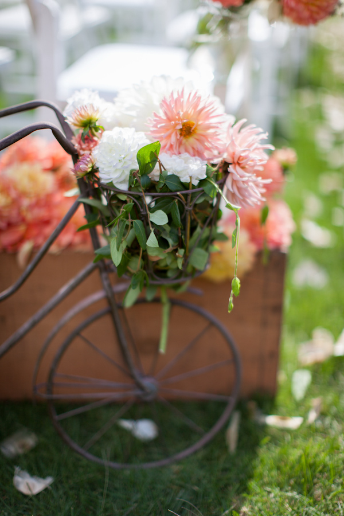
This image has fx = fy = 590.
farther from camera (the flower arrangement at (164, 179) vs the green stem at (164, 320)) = green stem
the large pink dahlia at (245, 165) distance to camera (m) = 0.727
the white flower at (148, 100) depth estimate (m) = 0.741
